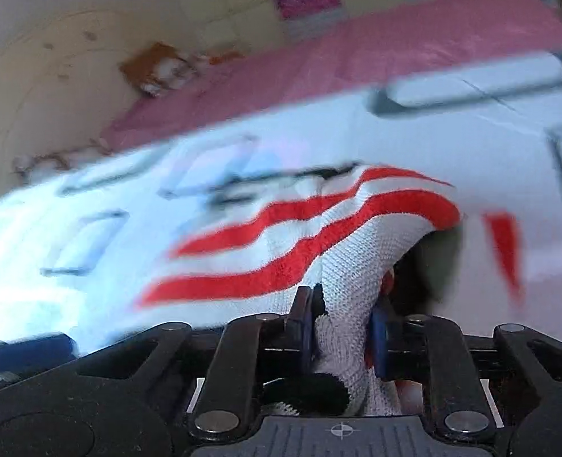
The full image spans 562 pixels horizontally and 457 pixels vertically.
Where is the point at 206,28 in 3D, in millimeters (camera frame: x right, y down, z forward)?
(-517, -1263, 2510)

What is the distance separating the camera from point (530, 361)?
2.67 inches

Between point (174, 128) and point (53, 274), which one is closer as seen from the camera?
point (53, 274)

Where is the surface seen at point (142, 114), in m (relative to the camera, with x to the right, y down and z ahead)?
(-0.641, -0.500, 1.818)

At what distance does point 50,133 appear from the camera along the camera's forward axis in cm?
149.5

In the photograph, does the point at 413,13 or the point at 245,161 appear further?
the point at 413,13

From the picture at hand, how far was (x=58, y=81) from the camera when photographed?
60.88 inches

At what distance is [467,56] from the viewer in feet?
3.319

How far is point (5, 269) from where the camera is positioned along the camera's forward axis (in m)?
0.550

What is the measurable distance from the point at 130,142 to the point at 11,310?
122.8cm

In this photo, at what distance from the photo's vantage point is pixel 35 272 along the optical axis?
49.9 centimetres

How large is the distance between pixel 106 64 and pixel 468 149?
191.2 centimetres

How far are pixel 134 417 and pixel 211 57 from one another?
2.492 meters

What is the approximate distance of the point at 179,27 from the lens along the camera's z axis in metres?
2.376

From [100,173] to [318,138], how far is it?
16.27 inches

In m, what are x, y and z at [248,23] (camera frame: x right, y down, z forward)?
(-0.232, -1.261, 2.433)

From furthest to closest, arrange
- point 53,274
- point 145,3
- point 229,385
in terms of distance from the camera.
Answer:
point 145,3
point 53,274
point 229,385

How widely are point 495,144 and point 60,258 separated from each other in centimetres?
50.7

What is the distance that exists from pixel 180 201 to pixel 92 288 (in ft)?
0.462

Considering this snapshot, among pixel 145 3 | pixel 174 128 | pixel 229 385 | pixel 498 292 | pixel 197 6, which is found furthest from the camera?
pixel 197 6

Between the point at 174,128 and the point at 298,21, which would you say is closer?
the point at 174,128

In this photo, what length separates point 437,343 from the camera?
8.2cm

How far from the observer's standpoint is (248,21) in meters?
2.426
